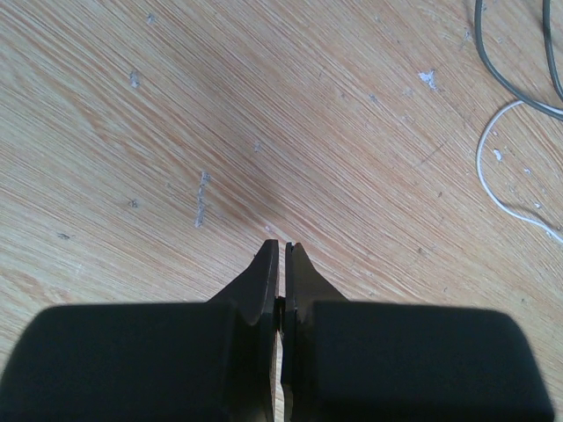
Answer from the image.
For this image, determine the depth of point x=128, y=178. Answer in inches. Roughly 5.6 in.
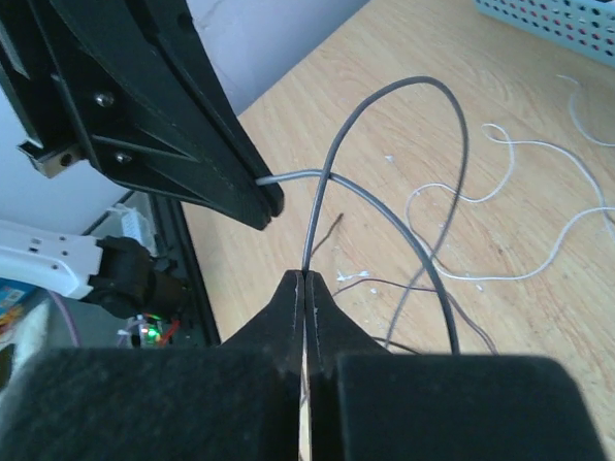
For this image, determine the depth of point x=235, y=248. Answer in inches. Roughly 23.1 in.
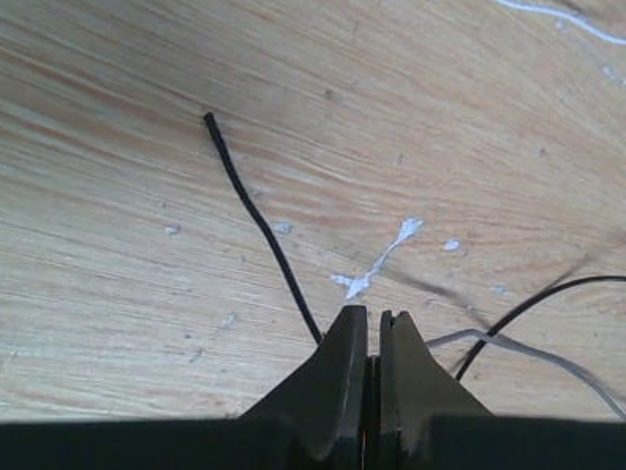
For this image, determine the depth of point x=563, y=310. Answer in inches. Roughly 11.4 in.
